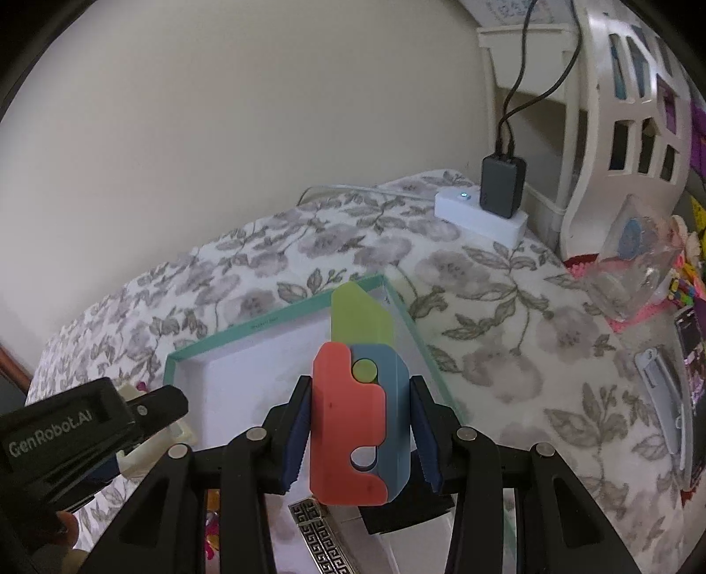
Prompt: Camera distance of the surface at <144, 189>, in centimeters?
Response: 34.2

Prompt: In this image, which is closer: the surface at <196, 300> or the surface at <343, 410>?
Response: surface at <343, 410>

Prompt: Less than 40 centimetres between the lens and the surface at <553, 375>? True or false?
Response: True.

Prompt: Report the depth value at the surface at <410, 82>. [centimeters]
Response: 32.2

